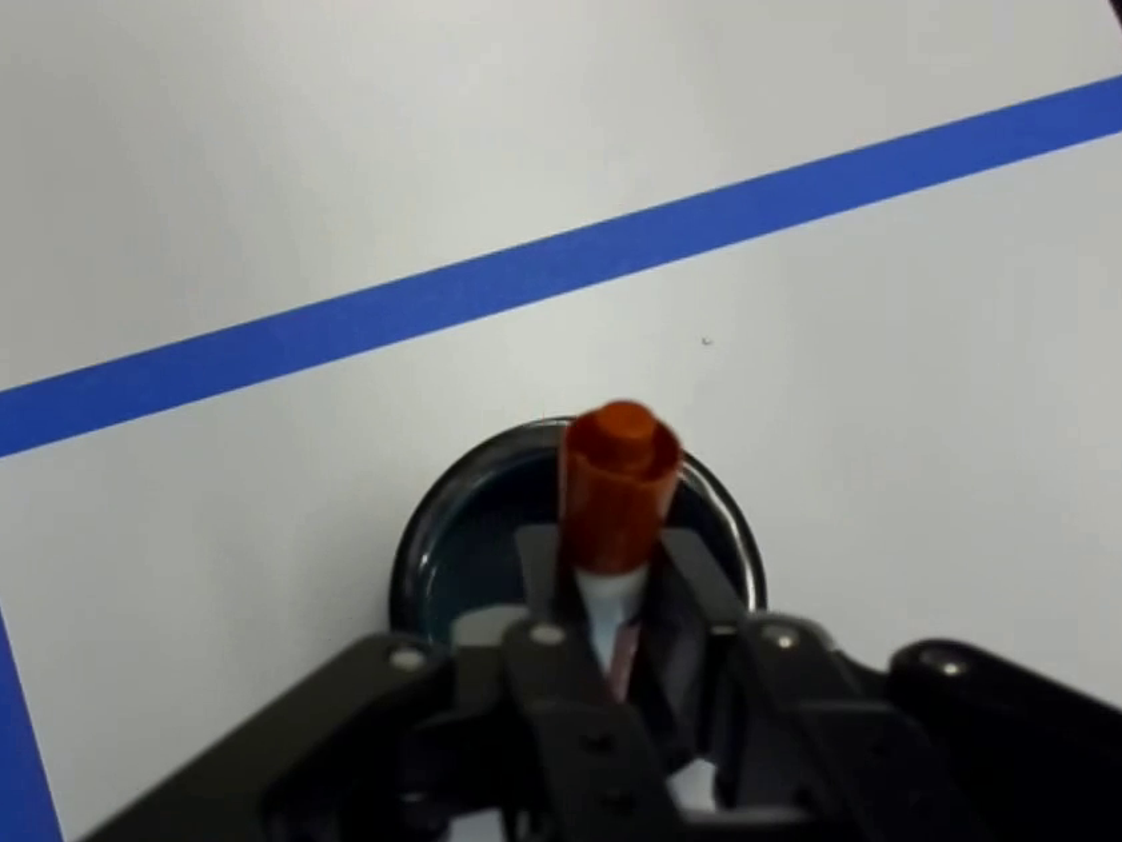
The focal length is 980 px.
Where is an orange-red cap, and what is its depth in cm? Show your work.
Position in the image: (621, 451)
Edges: (620, 400), (620, 573)
Size in pixels = 573 − 400 = 173 px
True size ≈ 2.8 cm
Depth = focal length × true size / size in pixels = 980 × 2.8 / 173 = 15.9 cm
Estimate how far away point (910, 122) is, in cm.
40.1
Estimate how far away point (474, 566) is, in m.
0.273
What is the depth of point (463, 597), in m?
0.270
